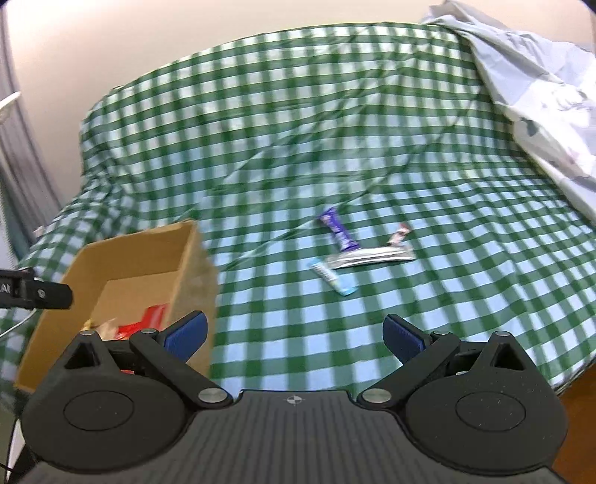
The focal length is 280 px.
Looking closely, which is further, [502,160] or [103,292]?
[502,160]

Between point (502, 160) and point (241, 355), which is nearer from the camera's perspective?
point (241, 355)

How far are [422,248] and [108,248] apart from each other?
60.8cm

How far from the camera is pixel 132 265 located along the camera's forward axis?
49.5 cm

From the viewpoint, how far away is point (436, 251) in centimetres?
46.4

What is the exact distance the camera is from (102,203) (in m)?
0.61

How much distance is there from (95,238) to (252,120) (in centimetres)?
48.7

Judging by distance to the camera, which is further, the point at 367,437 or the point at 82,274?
the point at 82,274

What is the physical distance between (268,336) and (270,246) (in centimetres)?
21.1

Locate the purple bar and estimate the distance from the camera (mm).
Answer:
(338, 228), 526 mm

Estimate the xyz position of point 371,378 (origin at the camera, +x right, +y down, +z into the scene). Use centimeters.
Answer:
(9.4, 16.0, 31.1)

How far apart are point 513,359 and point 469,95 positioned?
0.84 metres

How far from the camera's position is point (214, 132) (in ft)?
2.10

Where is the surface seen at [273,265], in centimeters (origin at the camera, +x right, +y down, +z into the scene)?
(-4.1, 3.0, 51.9)

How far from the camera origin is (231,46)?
0.56 m

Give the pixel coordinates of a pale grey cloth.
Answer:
[540, 85]

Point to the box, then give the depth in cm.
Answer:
(193, 275), 38.9 cm

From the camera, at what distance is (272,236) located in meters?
0.58

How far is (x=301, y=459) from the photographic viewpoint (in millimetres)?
39

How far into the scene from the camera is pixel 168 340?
0.10 meters
